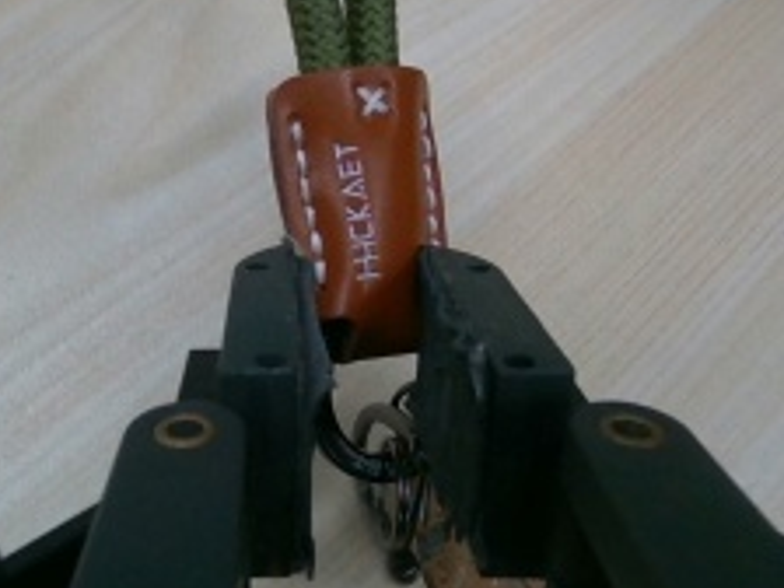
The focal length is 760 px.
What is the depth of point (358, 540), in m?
0.14
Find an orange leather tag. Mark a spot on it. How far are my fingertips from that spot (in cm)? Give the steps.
Where the fingertips would meet: at (365, 306), depth: about 11.4 cm
Orange leather tag: at (355, 166), depth: about 8.9 cm
Forward = object depth - fingertip depth = 8.9 - 11.4 = -2.5 cm
Right of the fingertips: about -0.3 cm
Down from the fingertips: about -1.8 cm
Distance = sqrt(forward^2 + right^2 + down^2) = sqrt((-2.5)^2 + (-0.3)^2 + (-1.8)^2) = 3.1 cm
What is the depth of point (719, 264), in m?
0.17
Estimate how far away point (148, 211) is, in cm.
15.8
